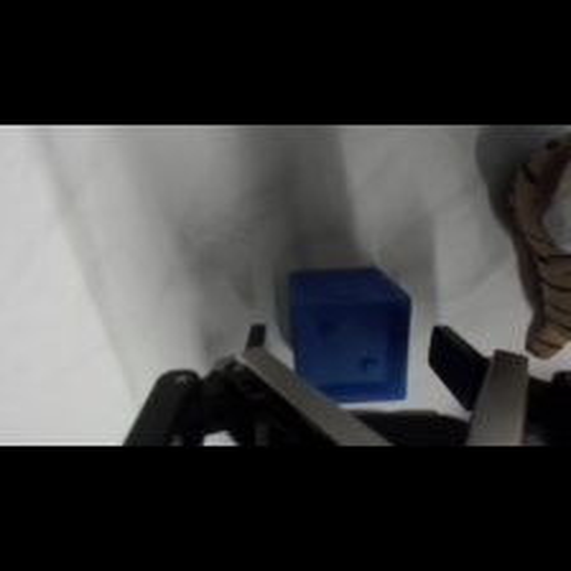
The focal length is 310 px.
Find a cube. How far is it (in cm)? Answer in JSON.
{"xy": [347, 330], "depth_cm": 14.7}
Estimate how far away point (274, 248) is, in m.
0.184
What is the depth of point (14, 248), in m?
0.180
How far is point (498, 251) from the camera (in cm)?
18.7
